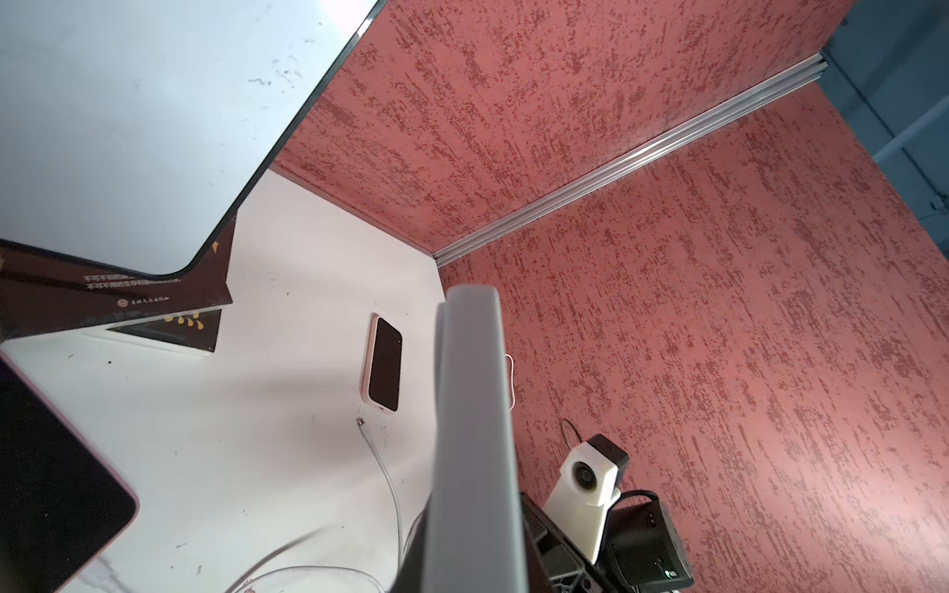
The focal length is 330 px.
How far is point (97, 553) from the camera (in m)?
0.220
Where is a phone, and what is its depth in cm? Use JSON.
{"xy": [383, 353], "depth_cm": 56.7}
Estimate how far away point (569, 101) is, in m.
0.598
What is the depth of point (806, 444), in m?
0.627
